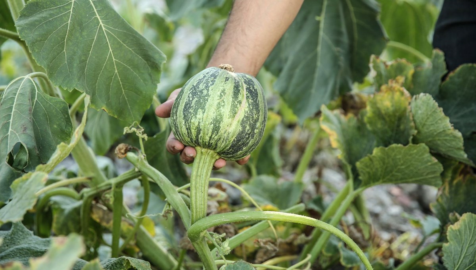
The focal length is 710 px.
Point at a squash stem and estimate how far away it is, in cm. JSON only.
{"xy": [200, 182], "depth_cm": 99.6}
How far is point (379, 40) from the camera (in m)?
1.647
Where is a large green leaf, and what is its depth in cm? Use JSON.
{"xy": [400, 166], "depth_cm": 123.0}
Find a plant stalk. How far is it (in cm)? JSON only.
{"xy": [257, 229], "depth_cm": 112.4}
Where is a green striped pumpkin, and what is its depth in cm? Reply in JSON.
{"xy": [221, 112], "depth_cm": 102.2}
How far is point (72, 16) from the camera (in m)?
1.114
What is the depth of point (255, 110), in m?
1.042
